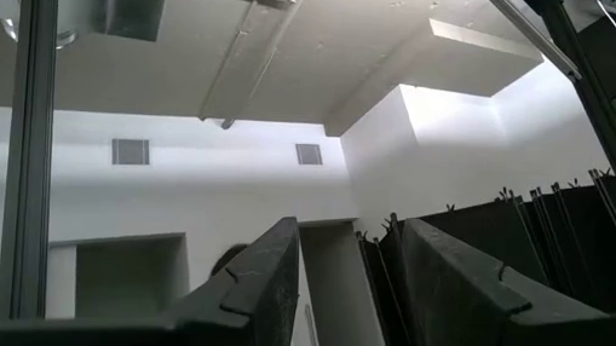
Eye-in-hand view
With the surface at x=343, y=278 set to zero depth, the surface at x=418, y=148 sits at -0.51 metres.
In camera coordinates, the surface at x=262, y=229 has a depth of 3.47 metres.
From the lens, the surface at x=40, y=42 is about 0.29 metres away.
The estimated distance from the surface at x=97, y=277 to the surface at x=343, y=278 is 2.06 metres.
